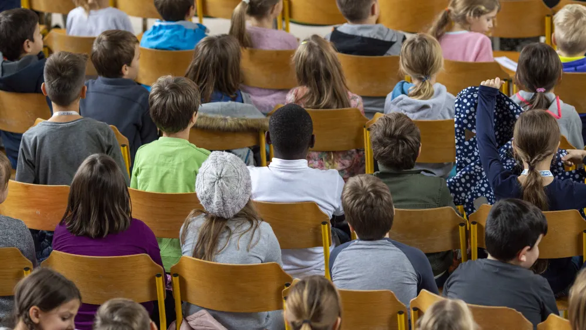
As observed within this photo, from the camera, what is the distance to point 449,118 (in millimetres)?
8102

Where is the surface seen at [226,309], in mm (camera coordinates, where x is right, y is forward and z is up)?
(-238, 5391, -517)

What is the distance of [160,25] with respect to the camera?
9977 mm

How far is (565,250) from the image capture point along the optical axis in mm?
5969

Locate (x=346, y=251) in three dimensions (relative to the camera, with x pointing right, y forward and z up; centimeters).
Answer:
(19, 546, -31)

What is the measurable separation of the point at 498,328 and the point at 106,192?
1744 millimetres

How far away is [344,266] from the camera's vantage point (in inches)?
213

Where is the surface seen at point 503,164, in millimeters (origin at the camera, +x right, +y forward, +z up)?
(934, 6695, 4)

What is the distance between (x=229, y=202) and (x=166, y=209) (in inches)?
32.4

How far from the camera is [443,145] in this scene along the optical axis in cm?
761

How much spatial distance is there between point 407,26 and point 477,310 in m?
6.45

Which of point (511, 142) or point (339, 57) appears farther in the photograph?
point (339, 57)

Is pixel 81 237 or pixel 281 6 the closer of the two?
pixel 81 237

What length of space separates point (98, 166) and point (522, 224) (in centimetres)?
162

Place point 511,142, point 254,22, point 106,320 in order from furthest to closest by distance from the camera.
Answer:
point 254,22, point 511,142, point 106,320

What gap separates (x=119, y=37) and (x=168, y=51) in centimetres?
102

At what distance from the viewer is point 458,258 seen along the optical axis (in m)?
6.94

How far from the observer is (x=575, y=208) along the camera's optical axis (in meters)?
6.22

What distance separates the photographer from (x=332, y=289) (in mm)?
4426

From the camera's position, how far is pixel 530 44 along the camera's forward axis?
710cm

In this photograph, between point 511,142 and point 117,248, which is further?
point 511,142

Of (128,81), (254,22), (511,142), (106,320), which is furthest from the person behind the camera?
(254,22)

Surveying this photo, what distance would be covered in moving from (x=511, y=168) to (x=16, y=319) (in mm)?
2799
